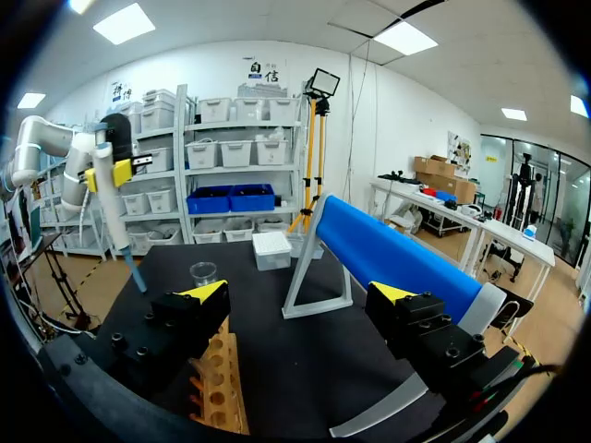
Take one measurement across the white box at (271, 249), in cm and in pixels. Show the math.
True span ≈ 10.7 cm
Edges: (255, 252), (291, 247)
Span in pixels = √((291 - 255)² + (252 - 247)²) = 36 px
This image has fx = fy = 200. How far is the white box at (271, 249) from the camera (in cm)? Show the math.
Distance = focal length × true span / span in pixels = 200 × 10.7 / 36 = 59.4 cm
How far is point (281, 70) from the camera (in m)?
1.904
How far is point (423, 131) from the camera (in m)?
2.725
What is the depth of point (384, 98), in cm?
235.8
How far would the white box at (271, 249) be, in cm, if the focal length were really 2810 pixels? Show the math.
Distance = focal length × true span / span in pixels = 2810 × 10.7 / 36 = 835.2 cm
